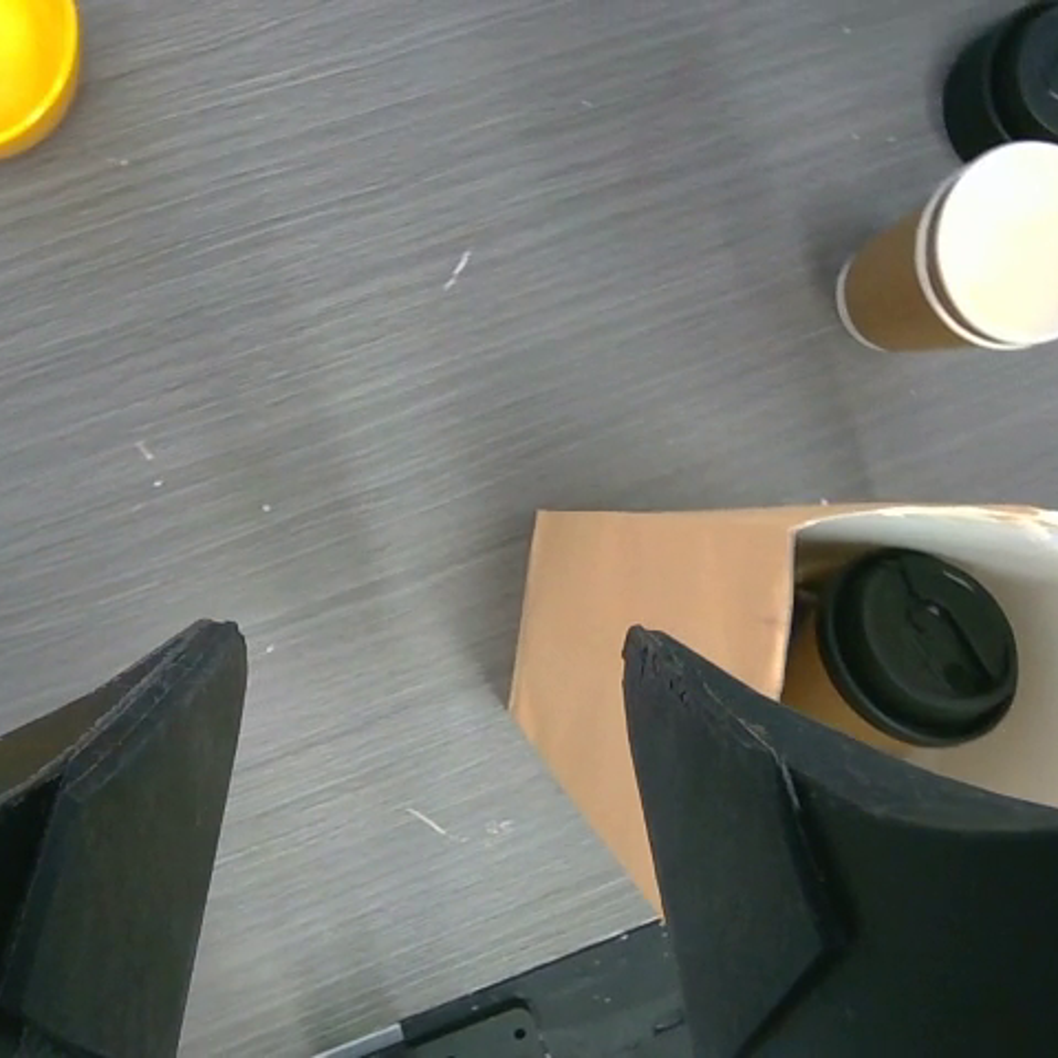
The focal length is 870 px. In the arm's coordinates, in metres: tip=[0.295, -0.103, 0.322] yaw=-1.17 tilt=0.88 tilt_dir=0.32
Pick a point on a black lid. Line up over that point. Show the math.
Black lid: pixel (918, 644)
Where the gripper would land: (378, 565)
Gap right in the image ≈ 0.220 m
Gap up in the image ≈ -0.028 m
Image right, in the arm's axes = (cos(yaw), sin(yaw)) = (cos(-1.17), sin(-1.17)) = (0.390, -0.921)
Image up, in the arm's axes = (-sin(yaw), cos(yaw)) = (0.921, 0.390)
Move = gap right × image right + gap up × image up = 0.220 × (0.390, -0.921) + (-0.028) × (0.921, 0.390) = (0.060, -0.214) m
New position = tip + move = (0.295, -0.103) + (0.060, -0.214) = (0.355, -0.317) m
Distance to move = √(0.060² + (-0.214)²) = 0.222 m
Lined up already (within 0.02 m)? 0.222 ≥ 0.02, so no
